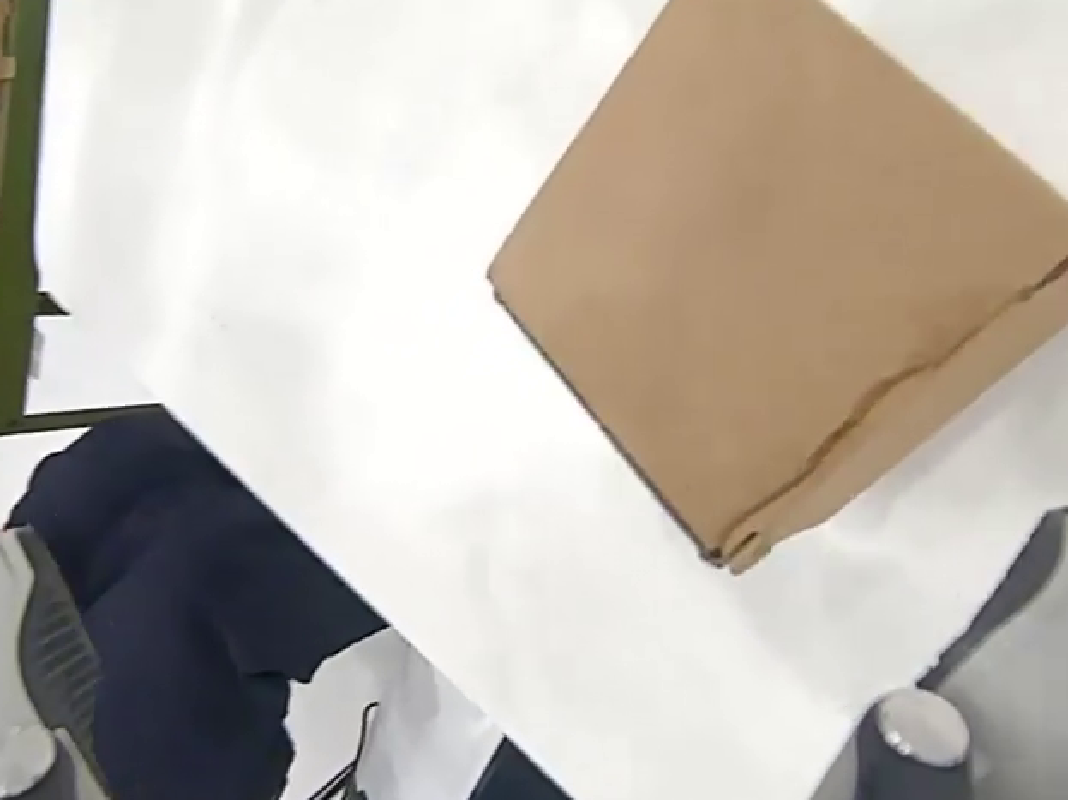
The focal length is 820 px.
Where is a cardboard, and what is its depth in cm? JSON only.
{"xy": [775, 261], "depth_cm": 14.2}
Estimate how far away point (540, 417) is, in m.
0.284
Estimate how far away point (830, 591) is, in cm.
22.8
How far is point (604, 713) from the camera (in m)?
0.290
